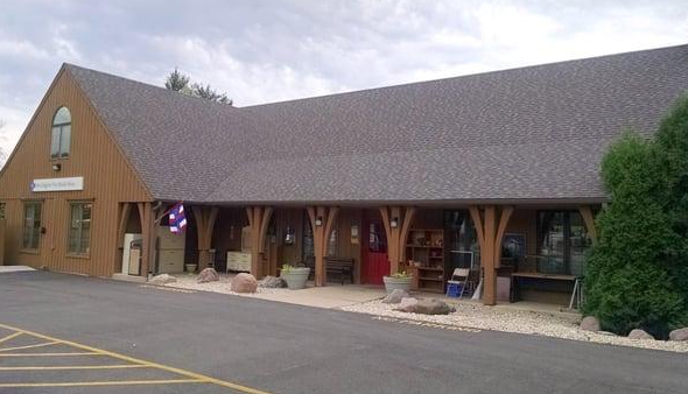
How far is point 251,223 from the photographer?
1889 cm

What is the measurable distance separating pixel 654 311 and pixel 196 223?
15.2 meters

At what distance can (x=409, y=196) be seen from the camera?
49.4 ft

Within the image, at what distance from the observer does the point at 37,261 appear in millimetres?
22379

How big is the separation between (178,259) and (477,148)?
10.6m

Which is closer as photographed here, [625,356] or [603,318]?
[625,356]

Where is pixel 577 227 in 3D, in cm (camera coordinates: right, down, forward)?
(590, 78, 1499)

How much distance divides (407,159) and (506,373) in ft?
36.1

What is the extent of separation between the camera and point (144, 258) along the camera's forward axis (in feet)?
61.3

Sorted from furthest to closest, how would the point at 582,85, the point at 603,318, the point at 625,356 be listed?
the point at 582,85
the point at 603,318
the point at 625,356

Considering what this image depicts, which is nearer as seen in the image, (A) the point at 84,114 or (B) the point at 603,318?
(B) the point at 603,318

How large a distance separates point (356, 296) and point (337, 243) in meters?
4.08

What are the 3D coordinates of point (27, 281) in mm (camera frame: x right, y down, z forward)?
(-9437, 2520, 17762)

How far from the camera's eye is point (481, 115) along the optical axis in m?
18.8

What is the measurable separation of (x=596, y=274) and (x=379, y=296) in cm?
570

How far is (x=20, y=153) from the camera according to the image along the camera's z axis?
23.8 metres

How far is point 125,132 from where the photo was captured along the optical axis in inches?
804

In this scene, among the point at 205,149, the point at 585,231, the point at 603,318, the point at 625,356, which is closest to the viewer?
the point at 625,356

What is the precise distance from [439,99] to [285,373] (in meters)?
15.4

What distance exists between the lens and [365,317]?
12050mm

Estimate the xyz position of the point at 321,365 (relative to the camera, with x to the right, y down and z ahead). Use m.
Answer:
(-0.29, 2.17, 7.68)

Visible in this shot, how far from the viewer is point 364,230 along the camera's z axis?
1878 cm

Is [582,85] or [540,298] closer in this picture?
[540,298]
